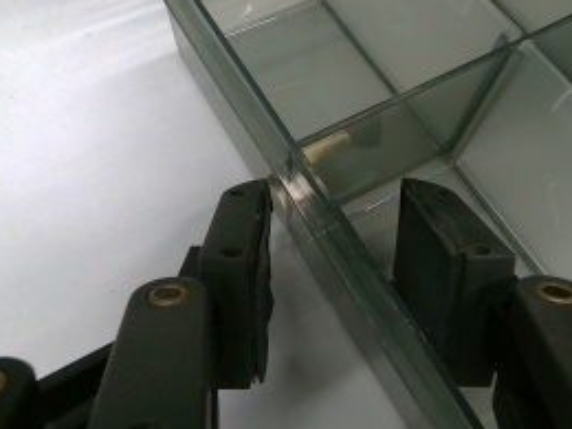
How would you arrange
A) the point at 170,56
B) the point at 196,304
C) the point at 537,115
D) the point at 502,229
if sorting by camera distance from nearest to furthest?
the point at 196,304 < the point at 537,115 < the point at 502,229 < the point at 170,56

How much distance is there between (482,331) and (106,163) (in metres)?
0.096

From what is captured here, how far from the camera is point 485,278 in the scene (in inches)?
2.71

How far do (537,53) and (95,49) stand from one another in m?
0.113

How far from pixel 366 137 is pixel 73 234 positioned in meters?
0.073

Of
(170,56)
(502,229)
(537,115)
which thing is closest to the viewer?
(537,115)

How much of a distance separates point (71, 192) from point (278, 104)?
0.057 meters

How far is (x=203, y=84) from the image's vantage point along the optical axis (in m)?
0.127

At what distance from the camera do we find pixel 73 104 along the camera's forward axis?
5.07 inches

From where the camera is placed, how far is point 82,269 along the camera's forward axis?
0.110m

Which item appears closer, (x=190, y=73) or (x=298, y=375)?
(x=298, y=375)

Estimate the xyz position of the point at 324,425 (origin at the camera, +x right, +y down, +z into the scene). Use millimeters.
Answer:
(8, 44, 97)

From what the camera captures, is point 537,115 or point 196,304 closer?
point 196,304

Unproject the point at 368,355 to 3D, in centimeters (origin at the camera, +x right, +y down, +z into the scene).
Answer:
(1.8, 3.0, 10.0)

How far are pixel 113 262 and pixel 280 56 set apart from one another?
0.237 ft

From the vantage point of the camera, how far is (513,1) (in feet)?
0.465

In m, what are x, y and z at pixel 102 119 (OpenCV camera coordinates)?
(-0.048, -0.025, 0.127)

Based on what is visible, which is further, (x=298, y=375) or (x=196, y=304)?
(x=298, y=375)

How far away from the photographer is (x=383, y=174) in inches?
4.40

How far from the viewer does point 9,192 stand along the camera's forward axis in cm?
11.8

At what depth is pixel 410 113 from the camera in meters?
0.087

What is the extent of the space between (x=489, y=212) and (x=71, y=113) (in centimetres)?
11.1

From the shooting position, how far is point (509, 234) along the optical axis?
114 mm
